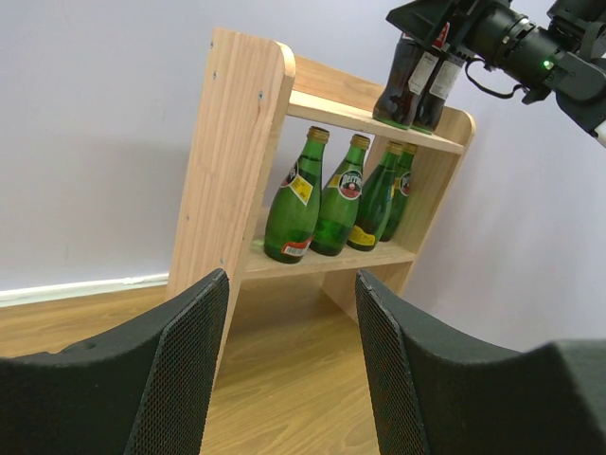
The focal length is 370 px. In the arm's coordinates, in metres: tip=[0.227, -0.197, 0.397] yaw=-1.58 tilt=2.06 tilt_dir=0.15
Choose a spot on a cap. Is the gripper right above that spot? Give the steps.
Cap: pixel (318, 135)
Spot straight below the gripper: below the image
Offset right in the image ≈ 0.017 m
Offset up in the image ≈ 0.348 m
Image right, in the arm's axes = (cos(yaw), sin(yaw)) = (cos(-1.58), sin(-1.58)) = (-0.009, -1.000)
Image up, in the arm's axes = (-sin(yaw), cos(yaw)) = (1.000, -0.009)
Move = offset right * image right + offset up * image up = 0.017 * (-0.009, -1.000) + 0.348 * (1.000, -0.009) = (0.348, -0.020) m
Target = tip + move = (0.227, -0.197) + (0.348, -0.020) = (0.575, -0.217) m
Length of the move = sqrt(0.348^2 + (-0.020)^2) = 0.349 m
Lined up (within 0.02 m)? 0.349 >= 0.02, so no
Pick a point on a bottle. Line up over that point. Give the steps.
Bottle: pixel (295, 206)
Spot straight below the gripper: below the image
Offset right in the image ≈ 0.015 m
Offset up in the image ≈ 0.335 m
Image right, in the arm's axes = (cos(yaw), sin(yaw)) = (cos(-1.58), sin(-1.58)) = (-0.009, -1.000)
Image up, in the arm's axes = (-sin(yaw), cos(yaw)) = (1.000, -0.009)
Move = offset right * image right + offset up * image up = 0.015 * (-0.009, -1.000) + 0.335 * (1.000, -0.009) = (0.335, -0.018) m
Target = tip + move = (0.227, -0.197) + (0.335, -0.018) = (0.562, -0.215) m
Length of the move = sqrt(0.335^2 + (-0.018)^2) = 0.335 m
Already lined up (within 0.02 m)? 0.335 >= 0.02, so no
